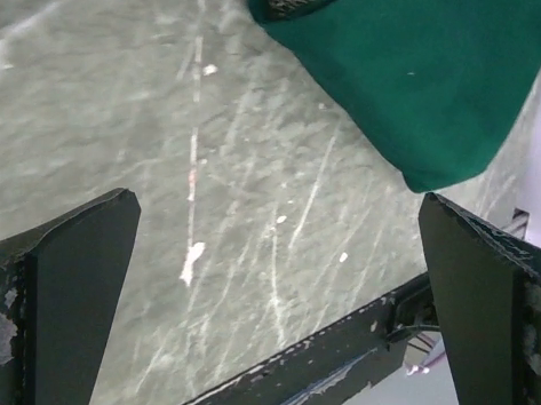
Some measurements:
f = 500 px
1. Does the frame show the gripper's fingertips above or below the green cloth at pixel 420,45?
below
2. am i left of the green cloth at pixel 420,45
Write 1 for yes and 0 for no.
1
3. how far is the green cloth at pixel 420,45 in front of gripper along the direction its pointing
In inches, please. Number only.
6.6
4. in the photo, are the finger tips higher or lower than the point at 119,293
higher
